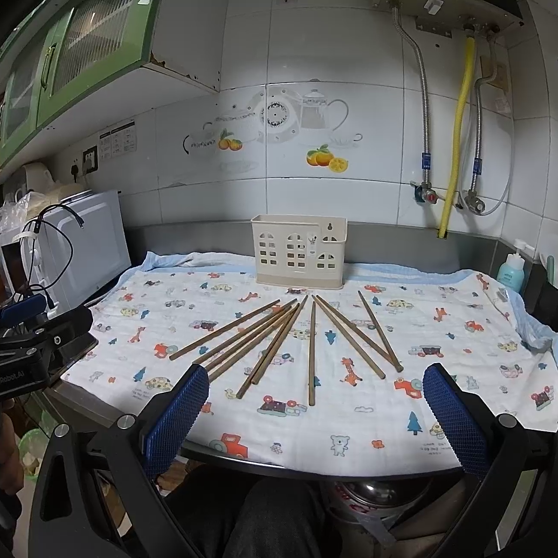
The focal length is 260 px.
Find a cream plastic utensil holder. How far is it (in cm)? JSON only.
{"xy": [299, 250], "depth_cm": 52.9}
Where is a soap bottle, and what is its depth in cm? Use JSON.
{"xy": [512, 268], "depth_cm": 47.6}
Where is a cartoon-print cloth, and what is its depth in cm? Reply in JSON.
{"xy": [443, 343], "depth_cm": 39.9}
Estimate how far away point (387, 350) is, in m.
0.39
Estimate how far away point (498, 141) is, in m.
0.48
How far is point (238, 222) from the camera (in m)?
0.64
